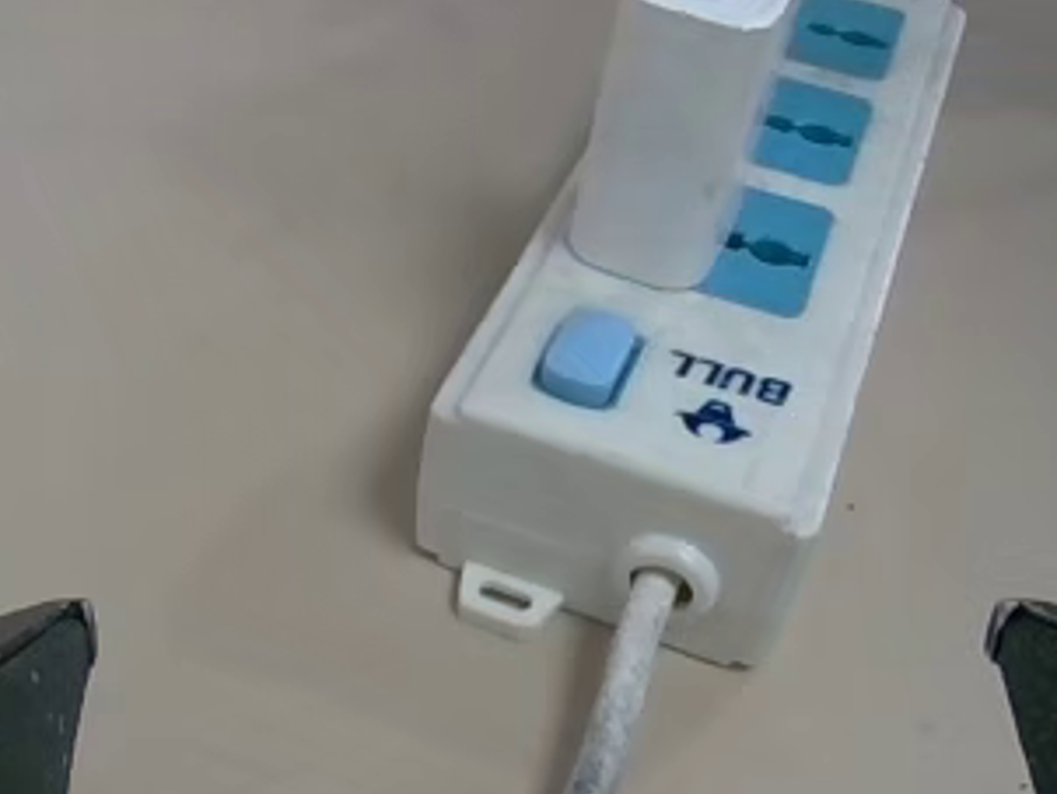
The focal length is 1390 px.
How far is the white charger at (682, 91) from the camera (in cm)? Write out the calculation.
Physical span ≈ 2.2 cm
Edge pixels: (604, 66), (761, 116)
Apparent span = √((761 − 604)² + (116 − 66)²) = 165 px
Distance from the camera = focal length × physical span / apparent span = 1390 × 2.2 / 165 = 18.5 cm
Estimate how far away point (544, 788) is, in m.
0.196
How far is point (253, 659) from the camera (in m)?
0.205
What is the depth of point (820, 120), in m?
0.239
